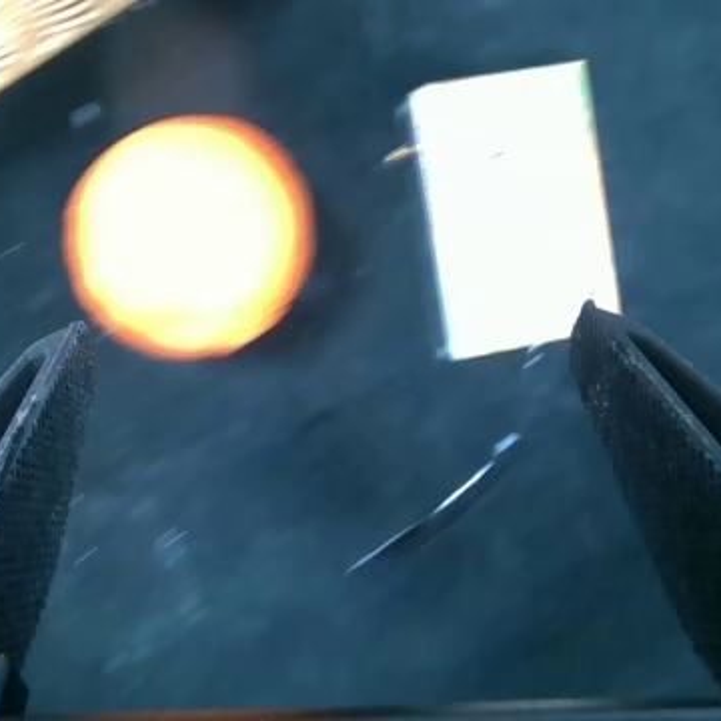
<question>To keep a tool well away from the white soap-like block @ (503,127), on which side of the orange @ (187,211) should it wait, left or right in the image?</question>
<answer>Left.</answer>
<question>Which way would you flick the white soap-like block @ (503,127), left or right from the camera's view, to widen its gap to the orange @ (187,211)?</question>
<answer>Right.</answer>
